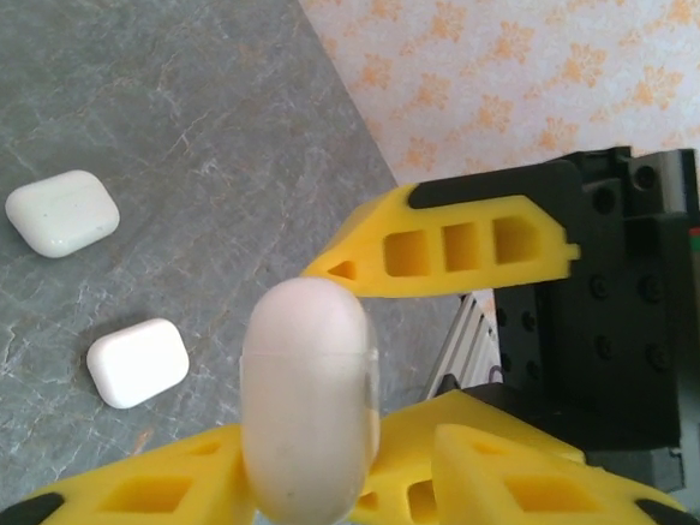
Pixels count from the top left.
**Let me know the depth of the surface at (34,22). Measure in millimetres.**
Approximately 323 mm

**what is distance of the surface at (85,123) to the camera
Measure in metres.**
Approximately 0.326 m

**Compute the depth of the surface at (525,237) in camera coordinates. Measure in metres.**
Approximately 0.108 m

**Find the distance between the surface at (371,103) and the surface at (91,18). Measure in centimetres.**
Approximately 45.3 cm

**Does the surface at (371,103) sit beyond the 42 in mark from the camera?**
No

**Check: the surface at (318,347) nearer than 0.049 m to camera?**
No

